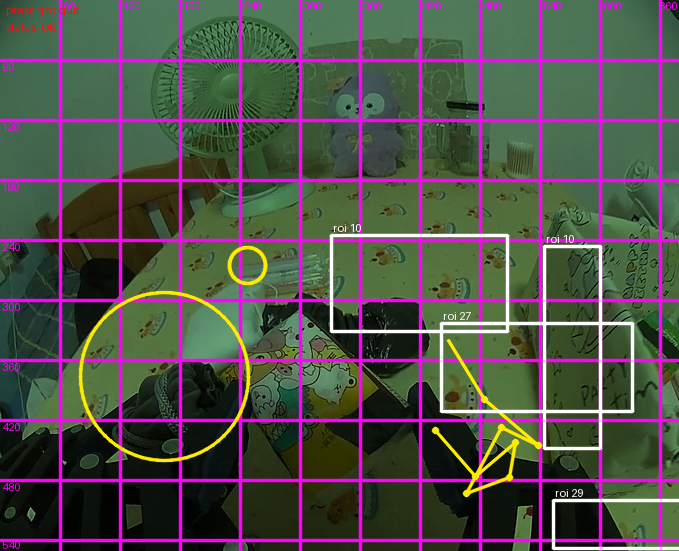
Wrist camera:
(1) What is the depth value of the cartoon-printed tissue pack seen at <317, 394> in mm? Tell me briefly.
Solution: Close to 104 millimetres.
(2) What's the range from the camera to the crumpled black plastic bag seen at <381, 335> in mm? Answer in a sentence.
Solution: It's 182 millimetres away.
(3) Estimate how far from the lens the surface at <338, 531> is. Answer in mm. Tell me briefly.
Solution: Depth: 113 millimetres.
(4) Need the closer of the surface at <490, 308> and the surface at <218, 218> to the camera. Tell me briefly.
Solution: The surface at <490, 308>.
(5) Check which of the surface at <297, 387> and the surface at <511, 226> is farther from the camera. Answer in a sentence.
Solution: That would be the surface at <511, 226>.
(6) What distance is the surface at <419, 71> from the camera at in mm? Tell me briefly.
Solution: Estimated at 505 millimetres.
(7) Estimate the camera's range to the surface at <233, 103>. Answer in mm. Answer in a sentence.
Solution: Its depth is about 333 millimetres.
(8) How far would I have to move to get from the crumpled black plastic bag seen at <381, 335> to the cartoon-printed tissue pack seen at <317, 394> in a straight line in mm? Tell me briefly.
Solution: Estimated: 85 millimetres.
